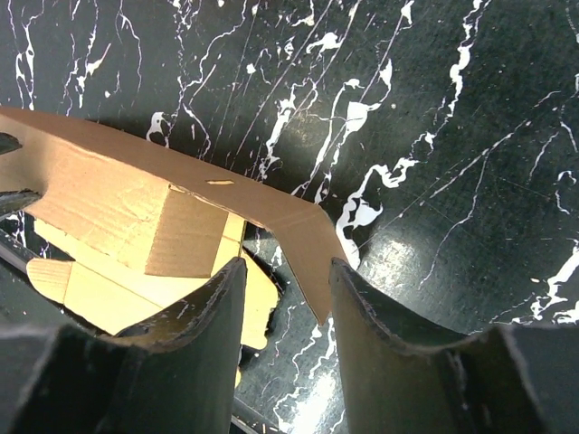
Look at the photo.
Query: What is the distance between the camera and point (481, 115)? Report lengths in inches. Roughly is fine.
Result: 8
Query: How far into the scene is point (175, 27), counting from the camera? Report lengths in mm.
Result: 254
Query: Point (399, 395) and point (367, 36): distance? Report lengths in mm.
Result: 204
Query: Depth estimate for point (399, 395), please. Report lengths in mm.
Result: 58
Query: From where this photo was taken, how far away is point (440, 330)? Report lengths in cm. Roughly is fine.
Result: 7
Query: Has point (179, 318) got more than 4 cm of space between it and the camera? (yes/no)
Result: yes
